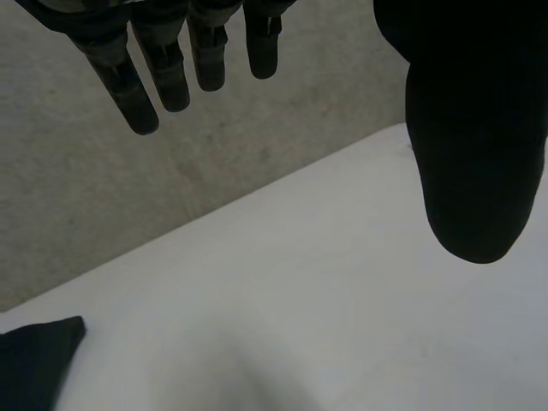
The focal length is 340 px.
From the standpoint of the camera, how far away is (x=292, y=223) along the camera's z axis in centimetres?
55.0

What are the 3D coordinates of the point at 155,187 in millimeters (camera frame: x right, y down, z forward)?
(-243, -43, 683)

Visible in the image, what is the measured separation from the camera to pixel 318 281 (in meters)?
0.382

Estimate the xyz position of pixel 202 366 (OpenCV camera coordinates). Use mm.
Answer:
(-68, 149, 313)

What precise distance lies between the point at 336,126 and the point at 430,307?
0.662 m

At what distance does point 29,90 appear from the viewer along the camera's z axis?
0.552 m

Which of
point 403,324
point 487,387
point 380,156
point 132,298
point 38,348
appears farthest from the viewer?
point 380,156

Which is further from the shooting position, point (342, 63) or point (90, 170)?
point (342, 63)

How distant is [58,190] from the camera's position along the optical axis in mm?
598

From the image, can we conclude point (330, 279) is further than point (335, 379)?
Yes

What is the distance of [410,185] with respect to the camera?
0.546 metres

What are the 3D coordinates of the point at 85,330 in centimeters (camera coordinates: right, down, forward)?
(-24.2, 15.5, 42.5)

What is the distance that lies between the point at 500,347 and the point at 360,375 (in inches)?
4.10

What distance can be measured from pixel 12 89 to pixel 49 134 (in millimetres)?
82

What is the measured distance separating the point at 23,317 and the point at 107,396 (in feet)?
1.103

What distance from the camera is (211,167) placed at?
734mm

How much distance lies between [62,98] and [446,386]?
2.214 feet

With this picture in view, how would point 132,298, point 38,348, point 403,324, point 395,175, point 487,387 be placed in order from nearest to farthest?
1. point 487,387
2. point 403,324
3. point 38,348
4. point 132,298
5. point 395,175

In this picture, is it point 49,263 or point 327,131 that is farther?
point 327,131

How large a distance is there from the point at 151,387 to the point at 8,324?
38.6 centimetres

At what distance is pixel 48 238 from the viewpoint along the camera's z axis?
60.4cm

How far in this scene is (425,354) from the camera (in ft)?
0.845

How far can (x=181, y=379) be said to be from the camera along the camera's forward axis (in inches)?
12.07
